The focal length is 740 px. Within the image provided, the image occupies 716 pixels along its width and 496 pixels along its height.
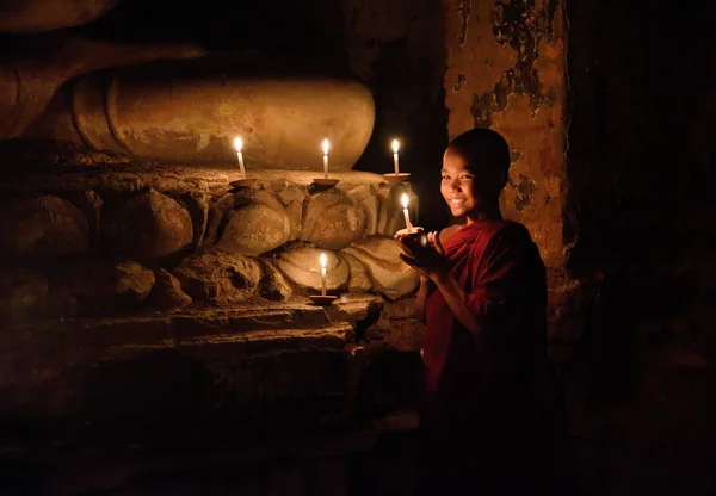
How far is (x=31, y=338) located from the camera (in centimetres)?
243

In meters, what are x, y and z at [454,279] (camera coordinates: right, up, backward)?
(0.27, -0.09, -2.09)

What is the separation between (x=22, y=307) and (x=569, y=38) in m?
2.28

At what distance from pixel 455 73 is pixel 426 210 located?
87 centimetres

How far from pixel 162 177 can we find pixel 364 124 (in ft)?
3.30

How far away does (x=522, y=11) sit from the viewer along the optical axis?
312 centimetres

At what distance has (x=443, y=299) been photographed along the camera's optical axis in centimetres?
219

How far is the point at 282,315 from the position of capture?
271cm

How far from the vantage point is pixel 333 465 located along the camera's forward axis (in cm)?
265

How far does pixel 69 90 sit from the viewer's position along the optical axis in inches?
131

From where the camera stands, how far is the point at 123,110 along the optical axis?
10.8ft

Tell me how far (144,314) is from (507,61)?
1.84 metres

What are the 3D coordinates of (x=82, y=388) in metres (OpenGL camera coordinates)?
(-0.91, -0.46, -2.45)

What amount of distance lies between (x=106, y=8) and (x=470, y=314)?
7.48ft

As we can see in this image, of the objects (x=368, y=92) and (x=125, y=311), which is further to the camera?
(x=368, y=92)

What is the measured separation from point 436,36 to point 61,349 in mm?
2569

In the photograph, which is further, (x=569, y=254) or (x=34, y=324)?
(x=569, y=254)

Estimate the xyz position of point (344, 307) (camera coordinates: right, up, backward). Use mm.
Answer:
(-53, -228, -2873)

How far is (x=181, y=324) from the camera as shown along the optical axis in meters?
2.60

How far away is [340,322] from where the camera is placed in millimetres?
2846

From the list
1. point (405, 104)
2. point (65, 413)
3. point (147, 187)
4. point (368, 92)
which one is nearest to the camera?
point (65, 413)

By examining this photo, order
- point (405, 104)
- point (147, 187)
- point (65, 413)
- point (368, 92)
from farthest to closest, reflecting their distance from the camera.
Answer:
1. point (405, 104)
2. point (368, 92)
3. point (147, 187)
4. point (65, 413)

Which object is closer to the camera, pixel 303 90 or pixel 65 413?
pixel 65 413
